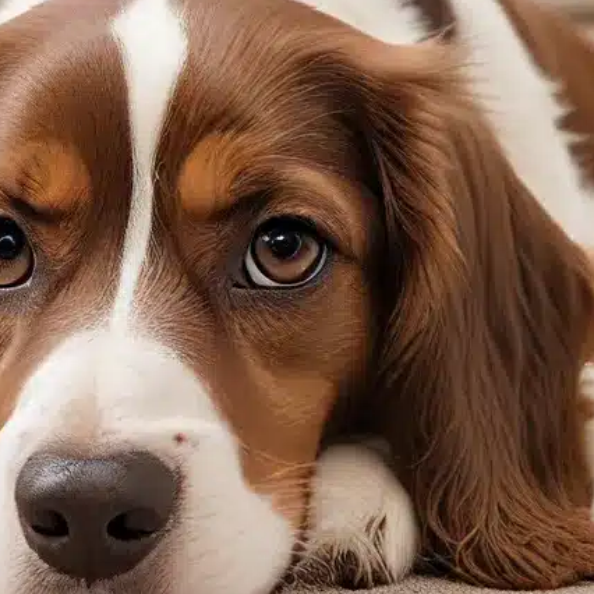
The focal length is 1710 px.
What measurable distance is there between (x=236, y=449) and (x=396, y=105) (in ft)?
1.34

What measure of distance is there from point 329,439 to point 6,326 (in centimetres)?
31

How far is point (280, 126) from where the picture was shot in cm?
144

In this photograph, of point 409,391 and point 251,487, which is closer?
point 251,487

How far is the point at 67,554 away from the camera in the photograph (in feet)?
3.80

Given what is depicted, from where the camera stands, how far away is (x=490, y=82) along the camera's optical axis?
6.78ft

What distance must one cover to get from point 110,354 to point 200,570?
0.18 m

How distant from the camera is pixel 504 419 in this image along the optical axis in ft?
5.01

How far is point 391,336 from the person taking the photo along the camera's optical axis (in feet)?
4.93

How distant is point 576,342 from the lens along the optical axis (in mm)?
1617

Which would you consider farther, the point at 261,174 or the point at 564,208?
the point at 564,208

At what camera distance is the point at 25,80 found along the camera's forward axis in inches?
57.9

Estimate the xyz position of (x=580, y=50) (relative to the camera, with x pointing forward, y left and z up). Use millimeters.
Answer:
(2664, -434, 377)

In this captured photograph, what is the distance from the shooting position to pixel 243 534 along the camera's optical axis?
1.23m

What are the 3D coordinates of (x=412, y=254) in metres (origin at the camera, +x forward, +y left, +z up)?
(1.51, -0.10, 0.04)

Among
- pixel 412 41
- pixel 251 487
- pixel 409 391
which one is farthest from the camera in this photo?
pixel 412 41

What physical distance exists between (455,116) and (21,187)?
1.35 ft

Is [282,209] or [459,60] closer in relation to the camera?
[282,209]

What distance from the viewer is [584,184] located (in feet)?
7.48

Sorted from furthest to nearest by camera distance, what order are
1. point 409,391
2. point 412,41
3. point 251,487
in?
point 412,41 → point 409,391 → point 251,487

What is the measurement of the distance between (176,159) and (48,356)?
0.64 feet

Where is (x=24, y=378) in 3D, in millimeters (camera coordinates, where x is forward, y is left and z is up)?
(1328, 213, -64)

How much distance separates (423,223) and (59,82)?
0.34 m
